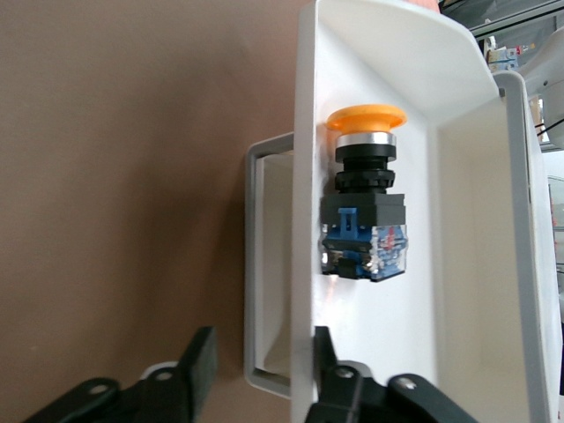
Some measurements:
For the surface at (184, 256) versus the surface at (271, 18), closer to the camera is the surface at (184, 256).
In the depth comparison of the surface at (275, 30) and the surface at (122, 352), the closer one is the surface at (122, 352).
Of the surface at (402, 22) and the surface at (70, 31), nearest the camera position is the surface at (402, 22).
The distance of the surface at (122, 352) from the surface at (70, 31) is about 27.2 cm.
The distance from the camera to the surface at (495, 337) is 27.3 cm.
